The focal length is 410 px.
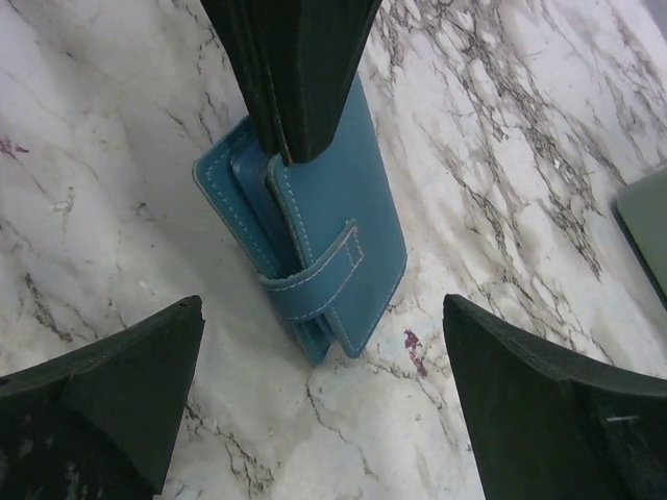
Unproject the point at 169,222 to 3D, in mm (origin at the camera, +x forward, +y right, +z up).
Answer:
(180, -74, 14)

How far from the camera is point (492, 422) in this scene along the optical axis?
0.10 m

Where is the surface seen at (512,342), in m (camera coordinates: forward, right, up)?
(0.097, 0.042, -0.021)

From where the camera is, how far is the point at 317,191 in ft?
0.41

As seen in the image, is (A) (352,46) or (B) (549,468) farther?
(A) (352,46)

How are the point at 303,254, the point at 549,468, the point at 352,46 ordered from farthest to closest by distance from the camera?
the point at 303,254 → the point at 352,46 → the point at 549,468

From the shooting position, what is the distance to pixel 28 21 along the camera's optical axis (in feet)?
0.59

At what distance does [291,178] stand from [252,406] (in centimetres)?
10.6

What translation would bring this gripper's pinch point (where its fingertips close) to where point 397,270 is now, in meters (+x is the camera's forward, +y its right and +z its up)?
(0.045, 0.035, 0.011)

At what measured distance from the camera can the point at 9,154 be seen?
0.530 feet

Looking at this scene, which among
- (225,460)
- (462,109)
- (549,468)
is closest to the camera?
(549,468)

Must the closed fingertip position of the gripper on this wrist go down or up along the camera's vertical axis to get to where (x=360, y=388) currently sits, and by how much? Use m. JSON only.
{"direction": "down", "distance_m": 0.045}

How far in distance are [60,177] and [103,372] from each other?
117 mm

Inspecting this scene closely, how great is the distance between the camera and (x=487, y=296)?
24.2cm

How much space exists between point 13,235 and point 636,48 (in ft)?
1.83

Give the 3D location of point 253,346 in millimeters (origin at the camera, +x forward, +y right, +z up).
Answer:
(179, -36, -41)

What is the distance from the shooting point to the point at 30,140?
16.6cm

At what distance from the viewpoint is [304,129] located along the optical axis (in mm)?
101

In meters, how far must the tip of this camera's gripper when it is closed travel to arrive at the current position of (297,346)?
0.05

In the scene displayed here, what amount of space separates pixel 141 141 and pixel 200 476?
14.5cm

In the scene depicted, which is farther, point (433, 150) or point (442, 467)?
point (433, 150)

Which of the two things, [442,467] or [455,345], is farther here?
[442,467]

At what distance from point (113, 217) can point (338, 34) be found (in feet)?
0.41

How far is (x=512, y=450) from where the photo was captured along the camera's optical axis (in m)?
0.09

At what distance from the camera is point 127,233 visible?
17.1 centimetres

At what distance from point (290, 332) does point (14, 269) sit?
0.11 metres

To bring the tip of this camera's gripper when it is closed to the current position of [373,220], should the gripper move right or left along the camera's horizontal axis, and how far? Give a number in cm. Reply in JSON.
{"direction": "right", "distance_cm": 2.0}
